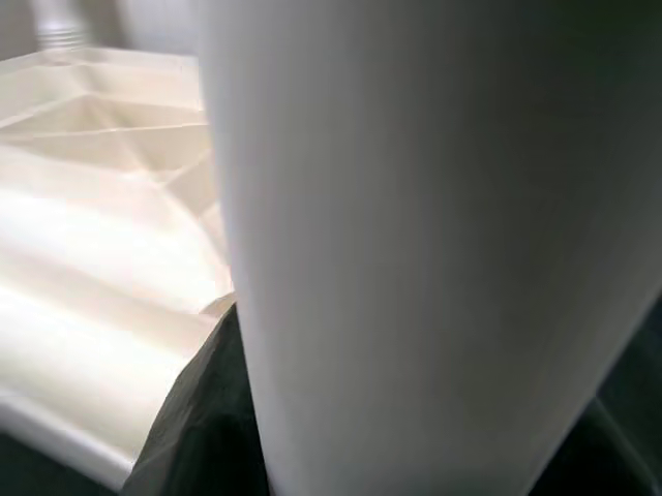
ok so pixel [501, 106] and pixel [207, 358], which one is further away from the camera in this shot
Pixel [207, 358]
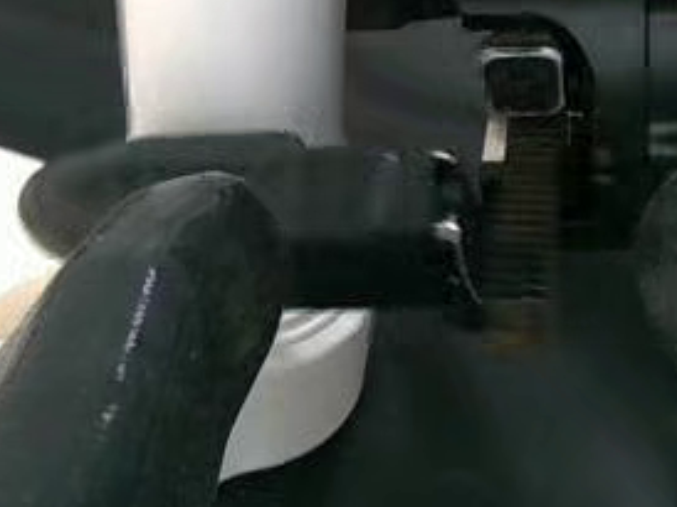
ok so pixel [670, 181] and pixel [428, 199], which one is further away from the camera in this shot
Pixel [428, 199]
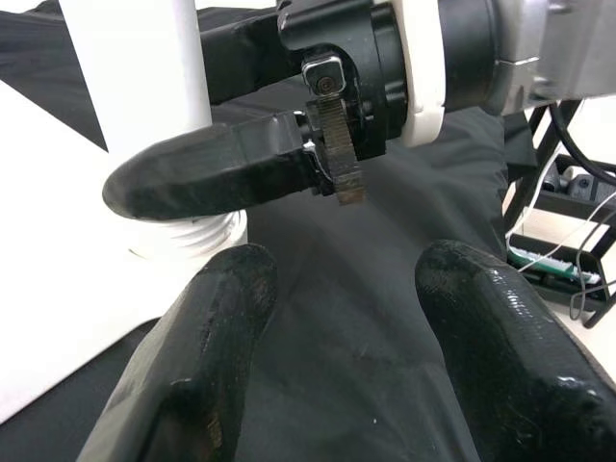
ok so pixel [460, 231] and pixel [334, 297], which one is further away from the camera in this shot
Pixel [460, 231]
